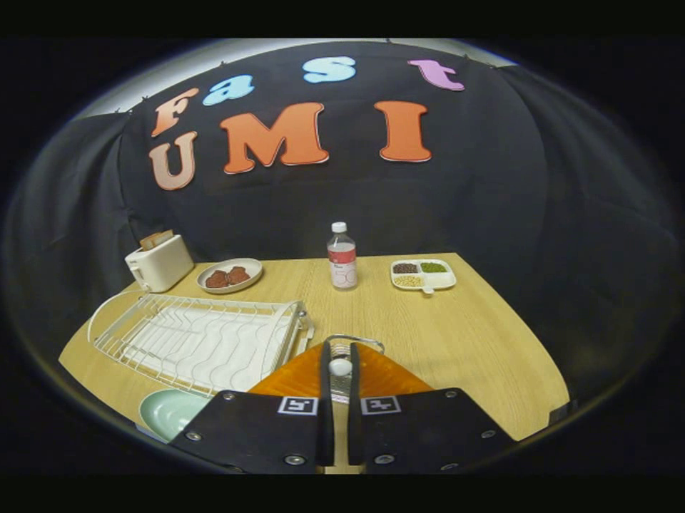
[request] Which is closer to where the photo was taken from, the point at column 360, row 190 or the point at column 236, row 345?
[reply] The point at column 236, row 345.
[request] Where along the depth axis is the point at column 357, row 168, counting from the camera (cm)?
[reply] 64.7 centimetres.
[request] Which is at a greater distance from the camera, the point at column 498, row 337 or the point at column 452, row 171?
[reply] The point at column 452, row 171.
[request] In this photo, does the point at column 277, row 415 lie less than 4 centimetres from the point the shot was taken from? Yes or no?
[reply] No.
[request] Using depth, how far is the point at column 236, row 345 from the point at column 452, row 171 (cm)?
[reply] 77.4 centimetres.
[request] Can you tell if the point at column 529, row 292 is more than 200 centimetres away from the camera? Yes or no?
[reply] No.
